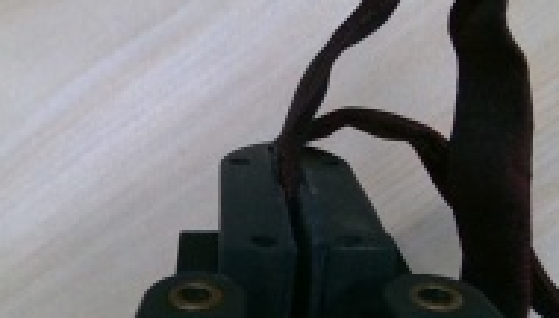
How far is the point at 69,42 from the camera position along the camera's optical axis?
18.1 cm

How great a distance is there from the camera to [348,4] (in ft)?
0.580

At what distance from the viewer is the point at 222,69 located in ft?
0.578

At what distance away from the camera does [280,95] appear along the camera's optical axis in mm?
174

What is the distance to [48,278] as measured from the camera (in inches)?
6.66

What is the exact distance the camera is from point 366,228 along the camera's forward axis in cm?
9.1

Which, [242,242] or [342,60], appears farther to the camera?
[342,60]

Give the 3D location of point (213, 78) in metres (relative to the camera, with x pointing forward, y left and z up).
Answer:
(0.176, 0.018, 0.022)

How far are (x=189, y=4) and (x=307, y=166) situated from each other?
0.082 m

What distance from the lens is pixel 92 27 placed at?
181mm

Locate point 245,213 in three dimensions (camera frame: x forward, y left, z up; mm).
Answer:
(95, 5, -8)

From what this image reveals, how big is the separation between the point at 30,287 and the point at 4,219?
0.068 ft

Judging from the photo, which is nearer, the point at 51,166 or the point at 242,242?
the point at 242,242

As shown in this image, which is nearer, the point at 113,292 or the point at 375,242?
the point at 375,242

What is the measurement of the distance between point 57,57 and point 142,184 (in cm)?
4.5

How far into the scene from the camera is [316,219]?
93 millimetres
